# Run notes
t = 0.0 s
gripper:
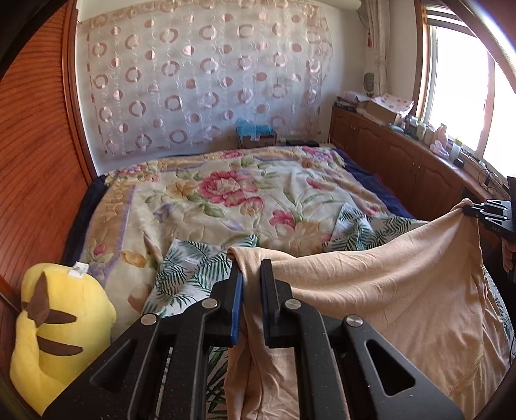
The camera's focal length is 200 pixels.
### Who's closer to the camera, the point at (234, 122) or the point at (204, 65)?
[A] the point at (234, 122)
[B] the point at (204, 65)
[B]

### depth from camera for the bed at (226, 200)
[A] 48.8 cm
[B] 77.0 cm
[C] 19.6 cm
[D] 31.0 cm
[B]

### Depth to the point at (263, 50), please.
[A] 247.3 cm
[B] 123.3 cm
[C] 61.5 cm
[B]

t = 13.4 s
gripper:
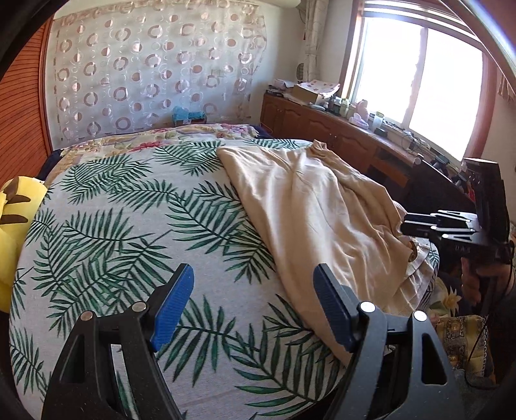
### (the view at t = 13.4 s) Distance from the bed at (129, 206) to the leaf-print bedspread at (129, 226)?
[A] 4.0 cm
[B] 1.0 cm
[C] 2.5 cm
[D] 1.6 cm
[A]

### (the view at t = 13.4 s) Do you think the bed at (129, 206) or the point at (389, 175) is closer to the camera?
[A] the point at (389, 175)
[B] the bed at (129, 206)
[B]

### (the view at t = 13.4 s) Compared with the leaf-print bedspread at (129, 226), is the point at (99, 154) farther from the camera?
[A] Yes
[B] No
[A]

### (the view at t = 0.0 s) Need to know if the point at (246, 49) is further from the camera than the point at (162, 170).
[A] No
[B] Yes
[B]

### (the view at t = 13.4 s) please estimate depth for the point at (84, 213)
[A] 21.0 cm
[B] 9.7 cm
[A]

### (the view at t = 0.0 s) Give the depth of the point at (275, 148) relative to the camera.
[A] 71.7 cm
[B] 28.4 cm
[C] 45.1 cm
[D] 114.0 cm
[D]

